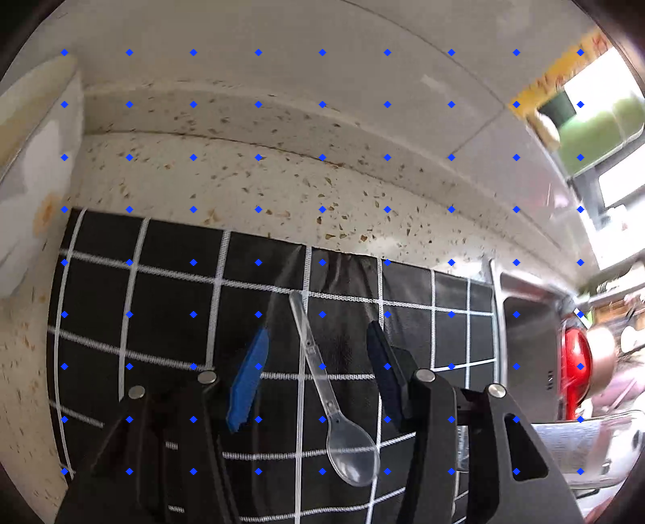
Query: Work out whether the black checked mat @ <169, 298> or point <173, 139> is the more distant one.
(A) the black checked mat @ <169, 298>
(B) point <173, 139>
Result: (B)
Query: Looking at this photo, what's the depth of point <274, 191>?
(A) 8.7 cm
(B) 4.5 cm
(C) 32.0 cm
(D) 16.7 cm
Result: (D)
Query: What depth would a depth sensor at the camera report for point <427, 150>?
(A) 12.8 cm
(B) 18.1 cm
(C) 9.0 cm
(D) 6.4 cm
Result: (B)
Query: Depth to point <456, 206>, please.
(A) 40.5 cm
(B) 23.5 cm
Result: (B)
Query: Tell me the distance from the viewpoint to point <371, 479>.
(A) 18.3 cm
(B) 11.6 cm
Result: (B)
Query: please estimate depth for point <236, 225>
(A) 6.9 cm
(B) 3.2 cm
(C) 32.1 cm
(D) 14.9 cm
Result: (D)
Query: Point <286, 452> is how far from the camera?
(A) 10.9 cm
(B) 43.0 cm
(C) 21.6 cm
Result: (A)
